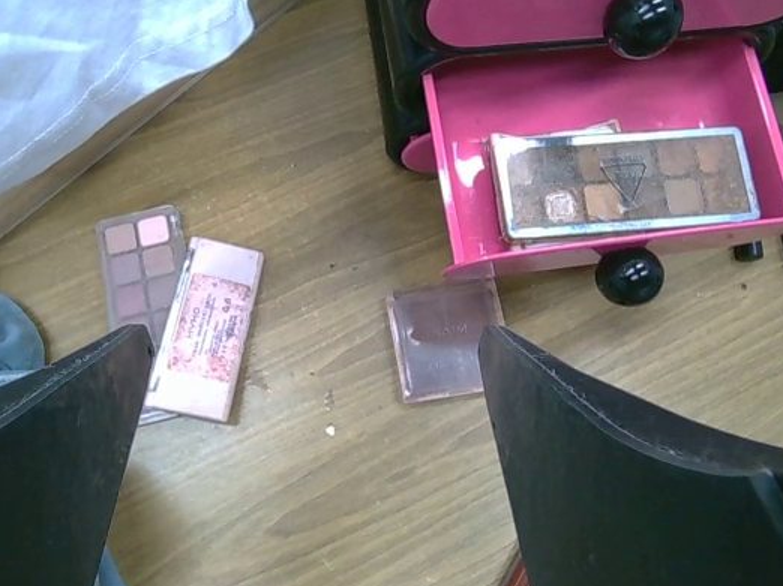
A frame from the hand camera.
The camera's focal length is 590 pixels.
In real life, the long brown eyeshadow palette at (579, 185) is about 0.128 m long.
Taking depth into account, the pink drawer at (705, 81) and the long brown eyeshadow palette at (579, 185) are 0.103 m apart.
Judging by eye, the pink drawer at (705, 81) is 0.321 m from the camera.
